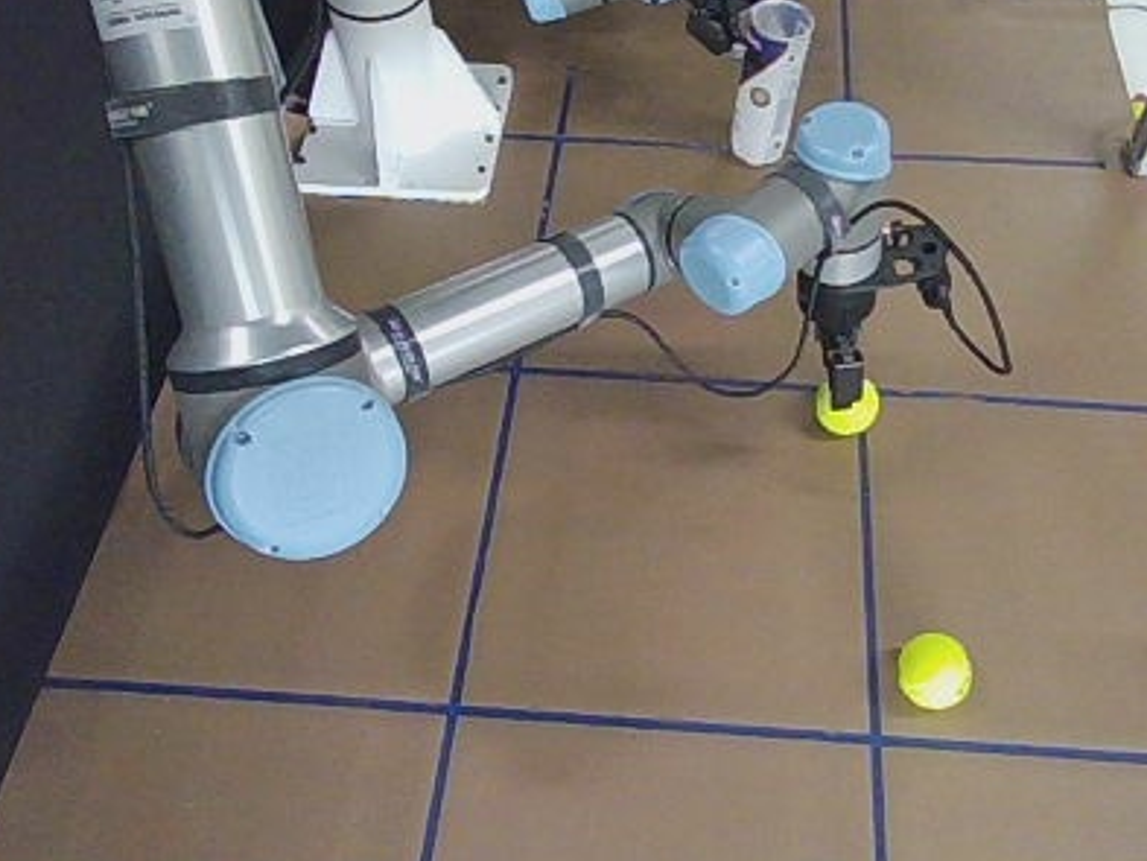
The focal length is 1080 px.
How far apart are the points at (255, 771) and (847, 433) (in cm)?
68.4
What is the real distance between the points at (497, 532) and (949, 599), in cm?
47.0
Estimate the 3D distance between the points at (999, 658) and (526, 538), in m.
0.490
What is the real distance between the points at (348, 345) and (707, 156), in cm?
90.1
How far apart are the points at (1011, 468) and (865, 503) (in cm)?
17.0
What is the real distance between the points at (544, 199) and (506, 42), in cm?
34.8
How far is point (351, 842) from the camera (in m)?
0.957
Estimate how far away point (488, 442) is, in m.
1.198
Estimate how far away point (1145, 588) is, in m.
1.098
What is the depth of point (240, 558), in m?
1.118
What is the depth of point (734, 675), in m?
1.044
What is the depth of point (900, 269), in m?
0.948
